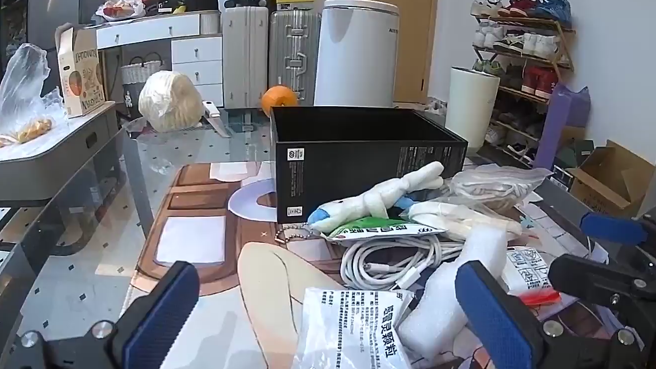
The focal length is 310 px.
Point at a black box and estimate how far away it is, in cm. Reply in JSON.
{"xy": [331, 154], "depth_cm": 24.1}
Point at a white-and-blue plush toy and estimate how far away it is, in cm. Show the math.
Position in the image: (375, 203)
Endpoints: (310, 227), (441, 178)
Size in pixels = √((441 − 310)² + (227 − 178)²) = 140 px
True size ≈ 11.2 cm
Depth = focal length × true size / size in pixels = 310 × 11.2 / 140 = 24.8 cm
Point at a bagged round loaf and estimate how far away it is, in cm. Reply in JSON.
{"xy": [170, 102], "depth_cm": 43.1}
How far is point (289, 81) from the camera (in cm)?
194.2
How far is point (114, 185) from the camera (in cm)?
29.9
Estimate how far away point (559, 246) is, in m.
0.240
